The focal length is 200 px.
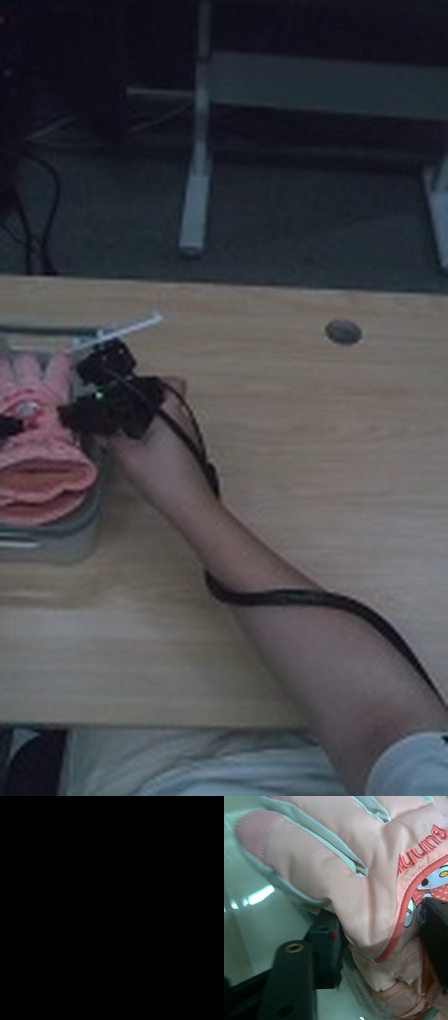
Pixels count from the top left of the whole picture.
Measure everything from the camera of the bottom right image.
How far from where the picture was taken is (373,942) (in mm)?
88

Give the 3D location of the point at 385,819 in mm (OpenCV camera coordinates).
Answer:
(24, -42, 94)

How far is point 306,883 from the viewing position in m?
0.093

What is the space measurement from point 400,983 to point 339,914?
62 millimetres

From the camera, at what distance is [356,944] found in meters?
0.090

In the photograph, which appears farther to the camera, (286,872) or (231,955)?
(231,955)

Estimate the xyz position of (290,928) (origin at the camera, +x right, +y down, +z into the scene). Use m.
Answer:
(-0.035, 0.016, 0.168)

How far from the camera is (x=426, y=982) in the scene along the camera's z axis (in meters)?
0.091

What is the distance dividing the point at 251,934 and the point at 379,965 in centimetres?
10.5

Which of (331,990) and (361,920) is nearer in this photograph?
(361,920)

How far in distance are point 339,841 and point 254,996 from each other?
0.069 m

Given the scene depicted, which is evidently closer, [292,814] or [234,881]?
[292,814]

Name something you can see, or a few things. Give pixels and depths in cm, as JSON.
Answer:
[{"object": "glove", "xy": [355, 844], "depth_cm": 9.1}]

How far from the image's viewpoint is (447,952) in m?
0.067

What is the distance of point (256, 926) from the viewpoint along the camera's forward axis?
0.538 ft

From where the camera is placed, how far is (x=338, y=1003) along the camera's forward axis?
0.160m

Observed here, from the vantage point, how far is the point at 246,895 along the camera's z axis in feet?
0.554
